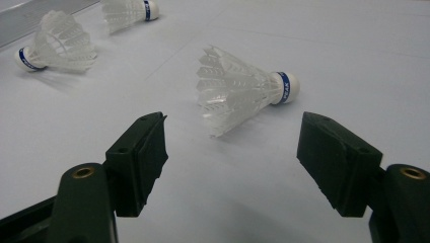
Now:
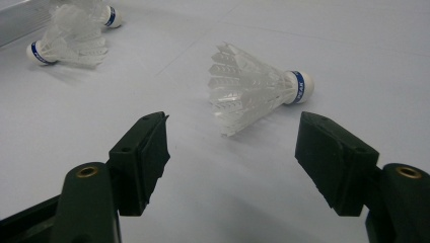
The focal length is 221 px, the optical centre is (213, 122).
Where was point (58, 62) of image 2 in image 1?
[47, 68]
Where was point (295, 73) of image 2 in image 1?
[281, 74]
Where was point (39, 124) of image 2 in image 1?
[27, 130]
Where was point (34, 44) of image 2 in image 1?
[22, 50]
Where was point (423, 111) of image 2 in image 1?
[404, 108]
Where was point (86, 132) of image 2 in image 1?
[76, 136]
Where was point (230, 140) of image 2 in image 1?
[219, 141]
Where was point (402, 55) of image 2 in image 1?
[384, 54]
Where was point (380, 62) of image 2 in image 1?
[364, 61]
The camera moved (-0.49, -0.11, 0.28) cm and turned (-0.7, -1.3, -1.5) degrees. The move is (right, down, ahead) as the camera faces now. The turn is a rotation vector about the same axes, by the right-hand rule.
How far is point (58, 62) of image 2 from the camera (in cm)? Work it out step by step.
Same point in image 1: (47, 68)
Lens distortion: small
Without the rotation = (47, 68) rotated by (0.7, 1.3, 1.5) degrees = (56, 62)
Disparity in x = 56 - 58 = -2 px, too small to triangulate
Depth by eye ≈ 26.0 cm
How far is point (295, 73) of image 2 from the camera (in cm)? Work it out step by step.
Same point in image 1: (281, 74)
Lens distortion: small
Without the rotation = (281, 74) rotated by (0.7, 1.3, 1.5) degrees = (288, 73)
Disparity in x = 288 - 295 = -7 px, too small to triangulate
Depth by eye ≈ 16.8 cm
